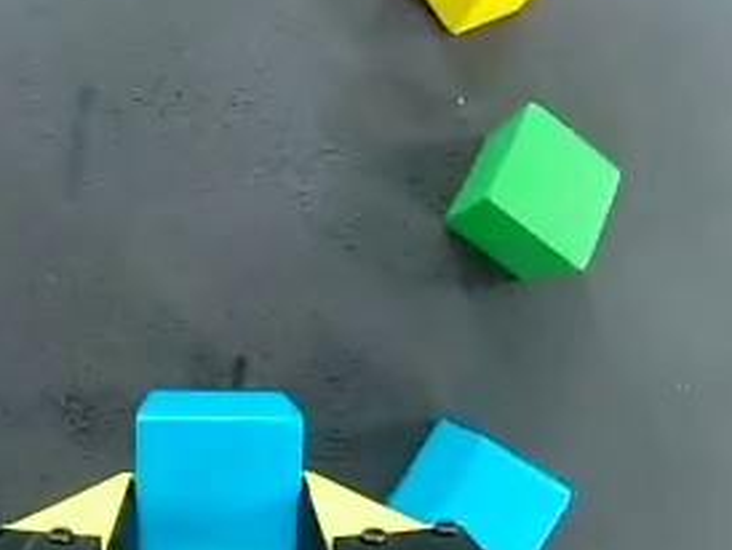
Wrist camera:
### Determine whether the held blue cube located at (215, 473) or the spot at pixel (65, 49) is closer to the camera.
The held blue cube located at (215, 473)

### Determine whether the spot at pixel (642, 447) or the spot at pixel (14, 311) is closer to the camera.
The spot at pixel (14, 311)

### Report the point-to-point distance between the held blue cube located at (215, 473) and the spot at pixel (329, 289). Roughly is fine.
6 cm

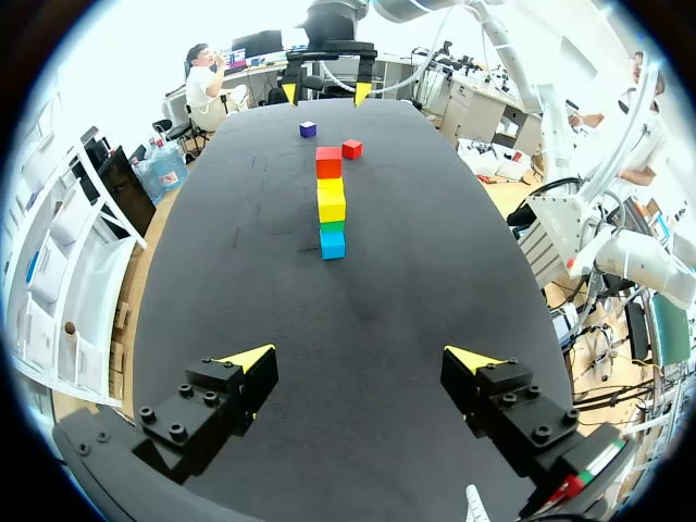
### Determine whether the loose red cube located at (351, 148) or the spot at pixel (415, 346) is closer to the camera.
The spot at pixel (415, 346)

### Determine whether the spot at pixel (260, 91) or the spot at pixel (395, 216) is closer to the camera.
The spot at pixel (395, 216)

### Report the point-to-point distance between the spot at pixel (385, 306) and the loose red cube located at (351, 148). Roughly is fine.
33 cm

